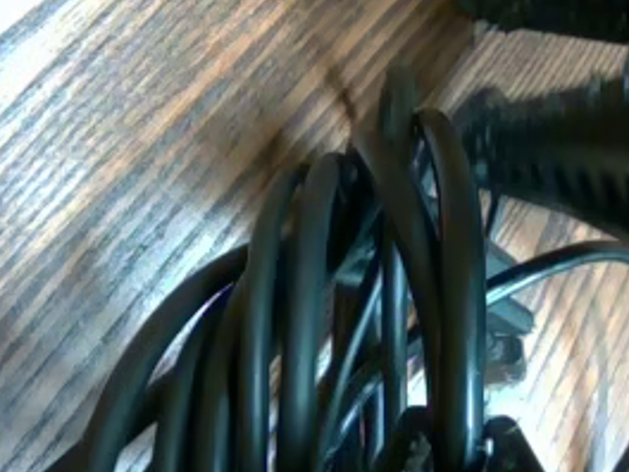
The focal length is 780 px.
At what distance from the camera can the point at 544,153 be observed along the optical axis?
0.453ft

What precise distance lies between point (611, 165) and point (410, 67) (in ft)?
0.203

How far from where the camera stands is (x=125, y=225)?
0.477ft

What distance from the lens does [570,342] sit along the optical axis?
0.733ft

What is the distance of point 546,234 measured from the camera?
209 millimetres

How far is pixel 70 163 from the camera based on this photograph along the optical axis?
138 millimetres

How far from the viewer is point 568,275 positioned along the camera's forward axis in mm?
217

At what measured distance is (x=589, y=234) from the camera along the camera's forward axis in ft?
0.715

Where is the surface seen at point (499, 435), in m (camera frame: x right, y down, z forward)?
(0.020, 0.022, 0.084)

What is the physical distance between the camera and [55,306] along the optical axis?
0.142 m

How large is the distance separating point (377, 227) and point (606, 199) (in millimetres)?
54

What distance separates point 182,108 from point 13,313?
44 millimetres

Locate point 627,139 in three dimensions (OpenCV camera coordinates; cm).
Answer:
(5.0, -1.5, 11.6)

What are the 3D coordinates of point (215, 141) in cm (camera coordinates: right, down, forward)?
(-1.8, -1.8, 15.1)

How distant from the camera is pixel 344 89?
0.164 metres
